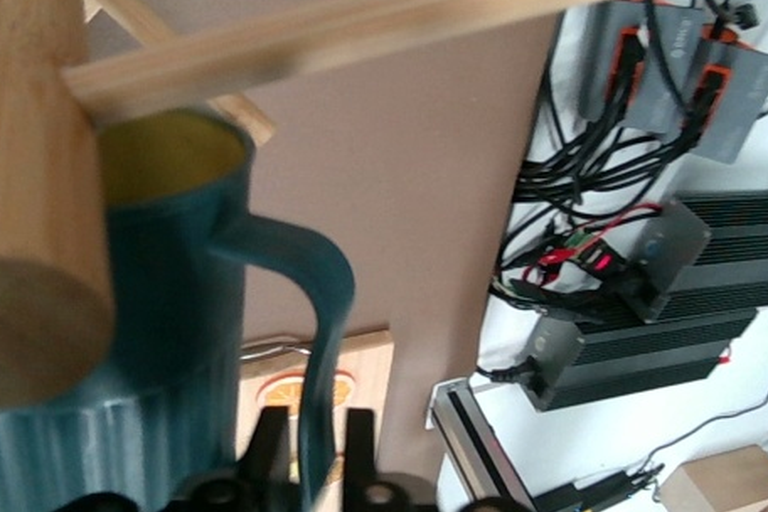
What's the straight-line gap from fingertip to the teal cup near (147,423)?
2.1 in
